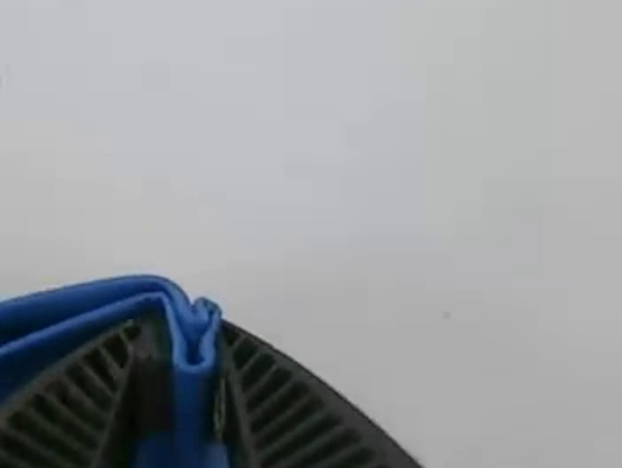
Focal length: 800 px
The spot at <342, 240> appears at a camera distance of 42.9 cm.
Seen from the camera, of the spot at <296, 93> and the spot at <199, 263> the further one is the spot at <199, 263>.
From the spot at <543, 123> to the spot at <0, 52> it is 27.1 cm.
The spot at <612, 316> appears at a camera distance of 42.9 cm.
